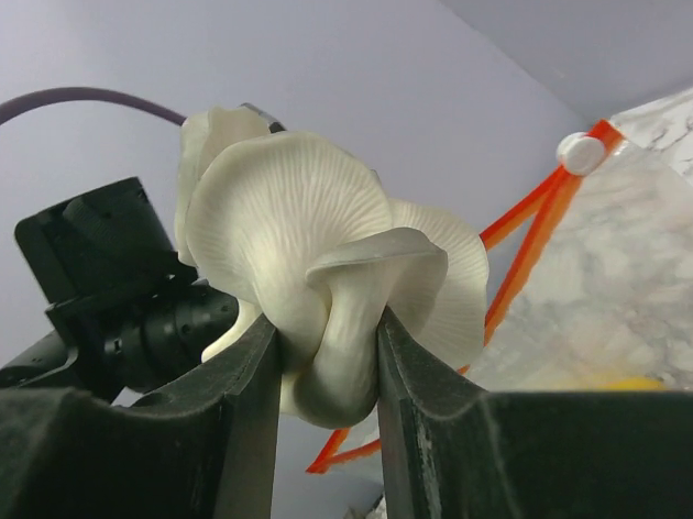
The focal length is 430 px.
Q: At what distance from the camera does pixel (317, 260) appear (millimetres)?
A: 122 mm
Q: At what distance from the camera does pixel (384, 503) appear (millimetres)?
A: 605 mm
Q: At what distance from the camera does pixel (414, 364) appear (millimetres)?
A: 93 mm
Q: At what distance from the camera does pixel (162, 68) appear (millimetres)?
A: 589 mm
Q: At what distance from the camera does pixel (628, 242) appear (millimetres)?
A: 483 mm
